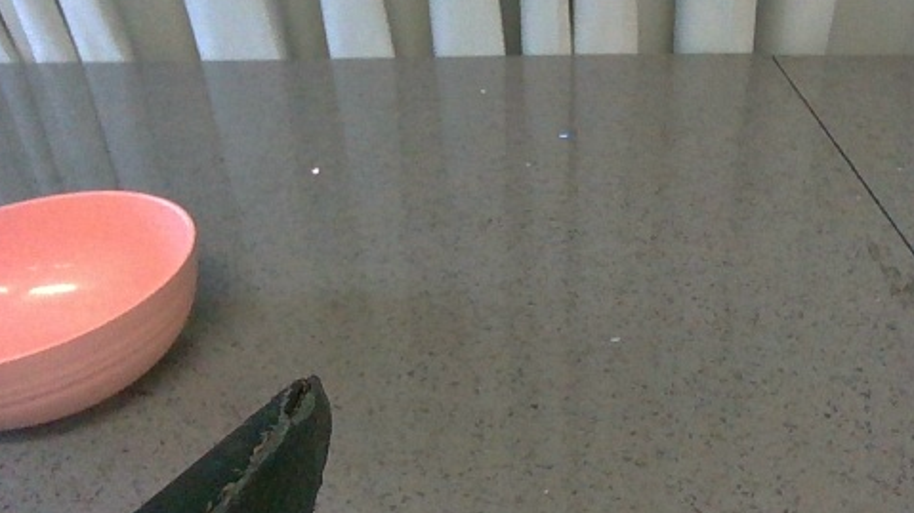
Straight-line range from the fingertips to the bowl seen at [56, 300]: 379 mm.
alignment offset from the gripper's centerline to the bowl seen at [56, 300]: Left 258 mm, then down 154 mm.
